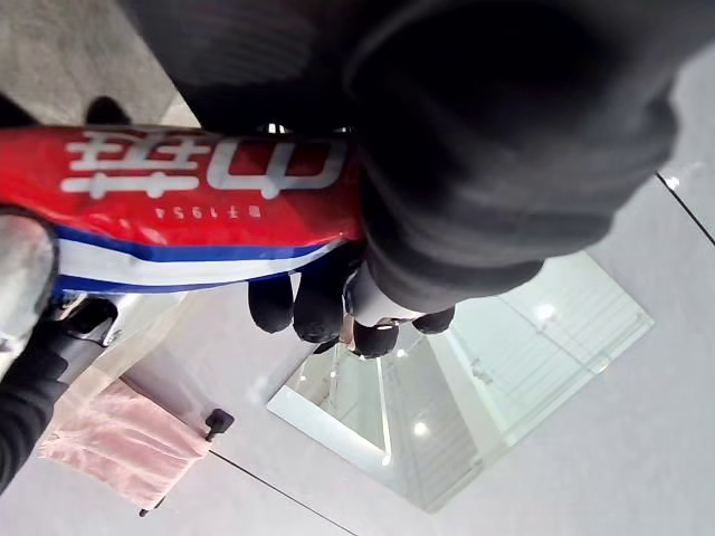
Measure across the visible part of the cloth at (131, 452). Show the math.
Actual span ≈ 31.0 cm
Edge pixels: (76, 414), (175, 482)
Span in pixels = √((175 - 76)² + (482 - 414)²) = 120 px
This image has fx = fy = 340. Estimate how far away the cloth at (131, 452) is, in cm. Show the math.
Depth = focal length · actual span / span in pixels = 340 · 31.0 / 120 = 87.8 cm
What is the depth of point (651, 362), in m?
0.923
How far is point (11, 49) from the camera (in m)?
0.208
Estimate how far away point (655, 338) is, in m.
0.908
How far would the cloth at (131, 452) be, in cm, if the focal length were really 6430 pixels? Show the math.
Depth = focal length · actual span / span in pixels = 6430 · 31.0 / 120 = 1661.1 cm
